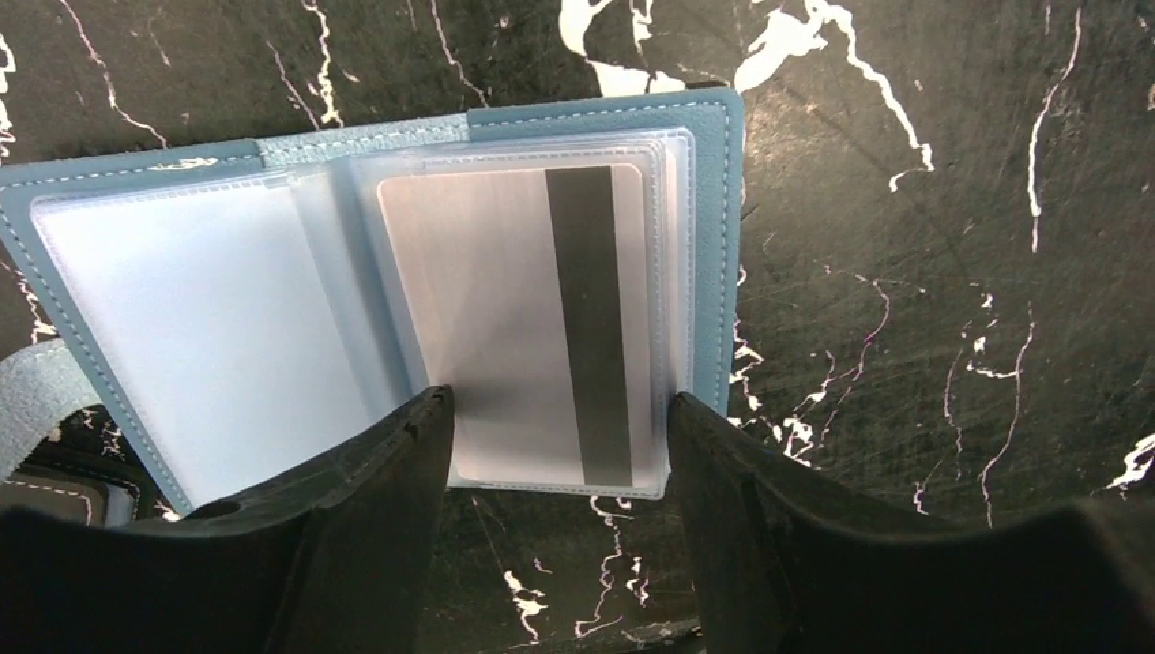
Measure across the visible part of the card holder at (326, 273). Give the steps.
Physical span ~ 15.6 cm
Edges: (73, 350), (732, 288)
Apparent span = sqrt((732 - 73)**2 + (350 - 288)**2) = 662 px
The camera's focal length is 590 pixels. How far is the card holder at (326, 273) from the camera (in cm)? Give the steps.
Depth = focal length * physical span / apparent span = 590 * 15.6 / 662 = 13.9 cm
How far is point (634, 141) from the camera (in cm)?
11.5
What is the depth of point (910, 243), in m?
0.14
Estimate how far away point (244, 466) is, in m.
0.15
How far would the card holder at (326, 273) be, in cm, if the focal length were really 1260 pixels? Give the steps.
Depth = focal length * physical span / apparent span = 1260 * 15.6 / 662 = 29.7 cm
